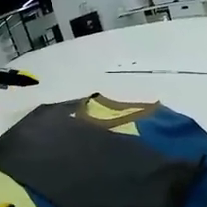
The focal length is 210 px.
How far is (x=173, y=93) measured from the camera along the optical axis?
28.2 centimetres

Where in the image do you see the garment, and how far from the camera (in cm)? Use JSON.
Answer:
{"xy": [110, 166], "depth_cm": 18.7}

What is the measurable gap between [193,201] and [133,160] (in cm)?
7.0

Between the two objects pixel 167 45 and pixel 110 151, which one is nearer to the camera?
pixel 110 151

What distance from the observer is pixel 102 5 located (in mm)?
2682

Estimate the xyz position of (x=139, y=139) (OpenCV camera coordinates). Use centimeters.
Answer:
(3.6, 3.7, 20.9)

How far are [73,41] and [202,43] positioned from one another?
2.944 ft

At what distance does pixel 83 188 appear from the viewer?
173mm

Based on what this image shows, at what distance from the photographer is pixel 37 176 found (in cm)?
21.0

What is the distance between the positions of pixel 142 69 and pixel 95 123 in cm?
18.4

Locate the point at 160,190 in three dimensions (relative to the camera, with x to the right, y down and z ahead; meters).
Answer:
(0.041, 0.065, 0.141)

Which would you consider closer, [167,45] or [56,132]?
[56,132]

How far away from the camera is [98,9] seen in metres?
2.665

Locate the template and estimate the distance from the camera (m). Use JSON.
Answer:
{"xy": [193, 68], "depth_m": 0.332}

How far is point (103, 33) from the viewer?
1123 mm

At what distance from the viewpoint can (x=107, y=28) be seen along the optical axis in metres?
2.770

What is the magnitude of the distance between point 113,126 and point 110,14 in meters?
2.836

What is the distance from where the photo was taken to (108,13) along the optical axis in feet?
9.012

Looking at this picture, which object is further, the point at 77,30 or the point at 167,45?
the point at 77,30
